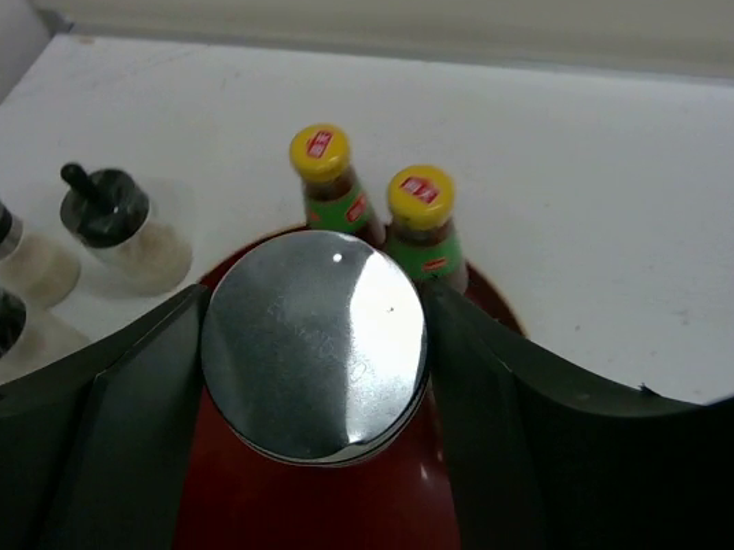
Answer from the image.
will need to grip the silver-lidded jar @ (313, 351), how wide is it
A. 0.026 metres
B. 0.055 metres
B
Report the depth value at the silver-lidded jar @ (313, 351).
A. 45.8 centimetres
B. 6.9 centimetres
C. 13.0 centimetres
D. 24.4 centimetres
C
